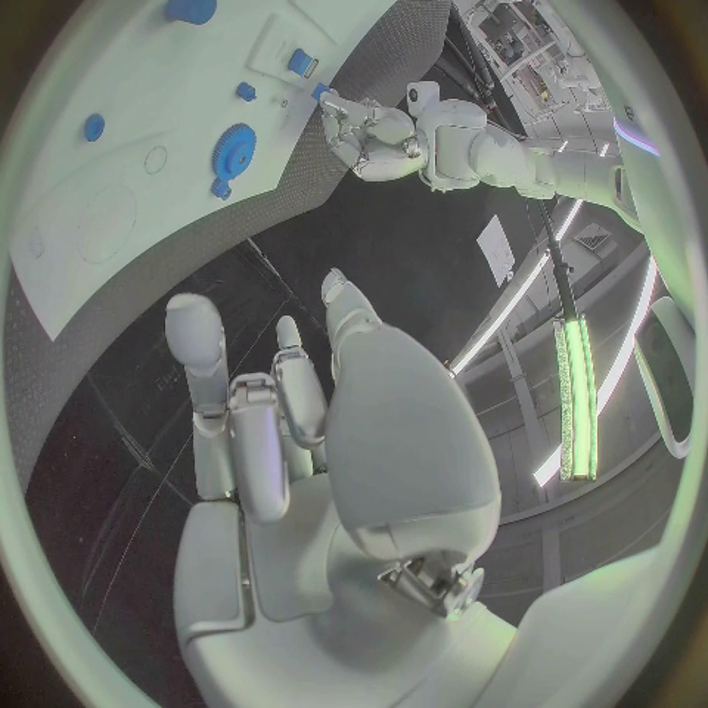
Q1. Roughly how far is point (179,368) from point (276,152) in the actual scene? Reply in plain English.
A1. Estimated: 66.5 cm.

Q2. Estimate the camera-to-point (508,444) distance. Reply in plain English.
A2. It's roughly 210.8 cm from the lens.

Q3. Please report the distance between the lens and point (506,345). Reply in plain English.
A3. Depth: 208.5 cm.

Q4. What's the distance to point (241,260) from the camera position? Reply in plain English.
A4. The camera is 85.1 cm from point (241,260).

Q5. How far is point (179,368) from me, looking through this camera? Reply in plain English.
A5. About 56.9 cm from the camera.

